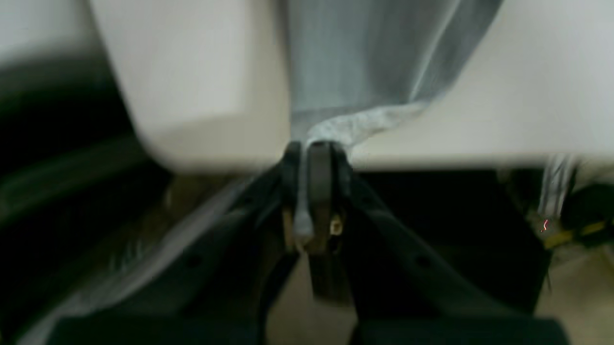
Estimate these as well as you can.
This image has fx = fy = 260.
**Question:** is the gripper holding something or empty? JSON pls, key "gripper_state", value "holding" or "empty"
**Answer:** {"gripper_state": "holding"}

**Question:** How far off is the surface at (140, 108) from whoever took this picture? Measure in m. Digits only.
**Answer:** 0.283

**Question:** Does the surface at (275, 22) or the table at (191, 95) sit farther from the camera?
**Answer:** table at (191, 95)

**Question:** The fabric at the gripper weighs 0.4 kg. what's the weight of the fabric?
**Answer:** 0.4 kg

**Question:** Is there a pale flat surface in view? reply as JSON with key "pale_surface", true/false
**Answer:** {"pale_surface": true}

**Question:** The surface at (197, 131) — depth? Measure in m. Digits only.
**Answer:** 0.266

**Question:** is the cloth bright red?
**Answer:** No, the cloth is grey.

**Question:** How far is the surface at (227, 244) from me, looking through this camera? Measure in m. Digits only.
**Answer:** 0.068

